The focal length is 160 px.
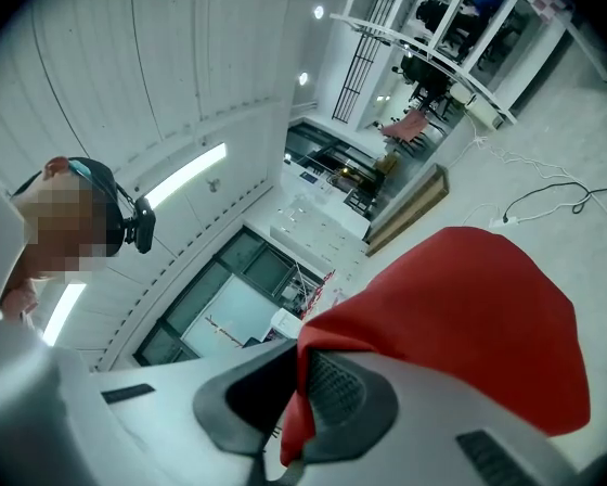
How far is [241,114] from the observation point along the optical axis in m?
1.89

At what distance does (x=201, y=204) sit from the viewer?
8.281 feet

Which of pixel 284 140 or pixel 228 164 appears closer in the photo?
pixel 228 164

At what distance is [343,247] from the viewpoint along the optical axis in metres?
3.04

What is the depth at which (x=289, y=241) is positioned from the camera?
301.6 centimetres

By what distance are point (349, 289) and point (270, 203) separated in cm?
259.7

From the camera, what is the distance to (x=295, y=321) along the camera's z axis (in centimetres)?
237.3

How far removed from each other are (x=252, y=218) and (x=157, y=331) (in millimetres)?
3098

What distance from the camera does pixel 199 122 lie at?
1591mm

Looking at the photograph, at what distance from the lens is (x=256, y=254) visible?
3415 millimetres

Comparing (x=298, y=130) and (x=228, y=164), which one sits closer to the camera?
(x=228, y=164)

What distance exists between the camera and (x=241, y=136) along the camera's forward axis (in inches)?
94.44

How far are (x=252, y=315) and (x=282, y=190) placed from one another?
300.7cm

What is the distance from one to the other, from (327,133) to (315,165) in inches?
72.73

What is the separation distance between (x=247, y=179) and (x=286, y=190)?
1.08m

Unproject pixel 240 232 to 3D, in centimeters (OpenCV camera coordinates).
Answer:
(-147.5, -25.4, 364.4)

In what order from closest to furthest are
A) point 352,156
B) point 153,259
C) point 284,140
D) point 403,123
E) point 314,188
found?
1. point 153,259
2. point 403,123
3. point 284,140
4. point 314,188
5. point 352,156

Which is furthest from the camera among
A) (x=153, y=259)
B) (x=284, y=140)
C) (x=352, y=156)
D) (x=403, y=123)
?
(x=352, y=156)

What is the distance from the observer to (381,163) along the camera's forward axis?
17.023 ft

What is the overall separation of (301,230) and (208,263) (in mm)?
2089

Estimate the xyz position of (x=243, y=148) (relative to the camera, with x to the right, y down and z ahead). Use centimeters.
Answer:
(-106.1, -171.6, 262.6)

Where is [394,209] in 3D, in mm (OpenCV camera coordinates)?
(1558, -589, 2604)

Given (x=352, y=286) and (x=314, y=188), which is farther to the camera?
(x=314, y=188)
